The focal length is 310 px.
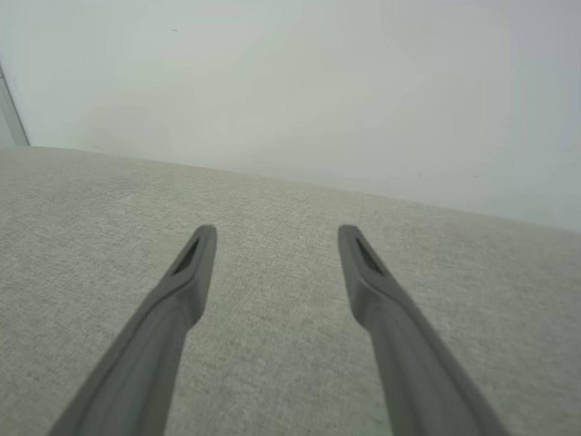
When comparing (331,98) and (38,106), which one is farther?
(38,106)

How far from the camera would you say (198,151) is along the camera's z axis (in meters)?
0.581

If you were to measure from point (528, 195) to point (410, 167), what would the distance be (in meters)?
0.155

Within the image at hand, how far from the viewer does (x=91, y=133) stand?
0.670 m

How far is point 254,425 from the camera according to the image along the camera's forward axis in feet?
0.351

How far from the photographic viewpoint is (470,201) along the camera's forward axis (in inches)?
17.68

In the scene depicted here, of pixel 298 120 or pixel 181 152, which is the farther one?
pixel 181 152

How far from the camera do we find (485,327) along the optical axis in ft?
0.494

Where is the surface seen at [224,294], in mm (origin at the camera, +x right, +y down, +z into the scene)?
(-36, 41, 162)

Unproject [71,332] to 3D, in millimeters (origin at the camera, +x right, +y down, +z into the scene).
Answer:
(-104, 54, 137)

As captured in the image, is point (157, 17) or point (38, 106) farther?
point (38, 106)

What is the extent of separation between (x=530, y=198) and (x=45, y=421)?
20.80 inches

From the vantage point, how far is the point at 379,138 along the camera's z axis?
0.455 metres

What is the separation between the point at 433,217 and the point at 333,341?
16.7cm

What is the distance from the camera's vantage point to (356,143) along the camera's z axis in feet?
1.541

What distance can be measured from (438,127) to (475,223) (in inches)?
8.44

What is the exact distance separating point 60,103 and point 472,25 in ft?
2.644

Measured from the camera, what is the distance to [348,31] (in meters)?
0.409

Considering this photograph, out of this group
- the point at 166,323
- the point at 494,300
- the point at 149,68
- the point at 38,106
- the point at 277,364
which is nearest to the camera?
the point at 166,323

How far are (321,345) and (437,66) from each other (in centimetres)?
39.5

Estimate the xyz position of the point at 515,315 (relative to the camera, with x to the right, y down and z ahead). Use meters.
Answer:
(0.114, 0.049, 0.158)

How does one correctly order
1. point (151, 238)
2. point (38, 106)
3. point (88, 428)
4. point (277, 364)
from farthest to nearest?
point (38, 106) → point (151, 238) → point (277, 364) → point (88, 428)

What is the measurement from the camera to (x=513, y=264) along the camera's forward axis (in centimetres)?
20.0
